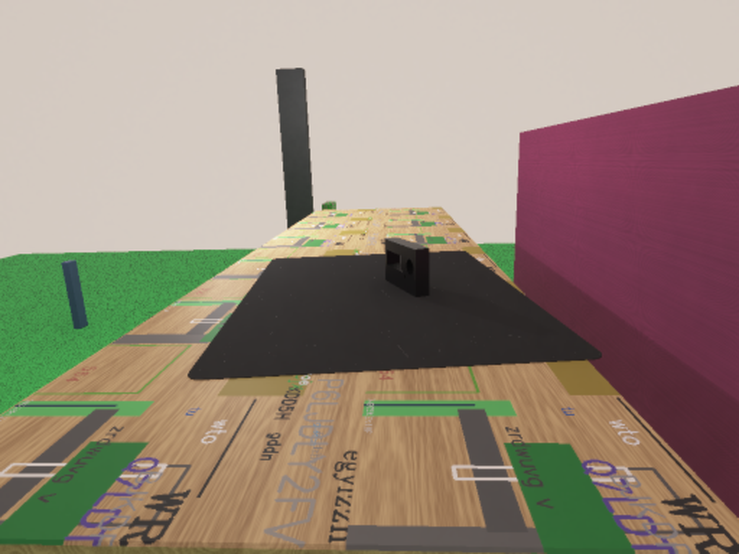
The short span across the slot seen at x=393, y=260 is 2.6cm.
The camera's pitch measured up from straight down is 76 deg.
